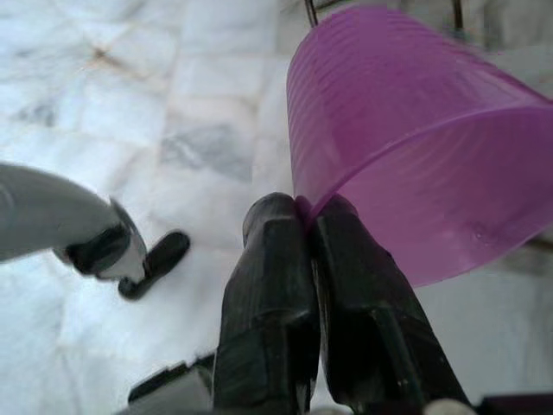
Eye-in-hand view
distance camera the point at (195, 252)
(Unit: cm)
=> It's 82.6 cm away.
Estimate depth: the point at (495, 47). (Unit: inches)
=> 42.8 in or so.
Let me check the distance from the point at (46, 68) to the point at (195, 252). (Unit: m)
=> My estimate is 0.697 m.
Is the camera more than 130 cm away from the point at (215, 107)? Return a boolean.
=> False
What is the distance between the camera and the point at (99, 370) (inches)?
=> 29.3 in.
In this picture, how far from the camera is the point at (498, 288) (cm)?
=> I'd estimate 91.3 cm.
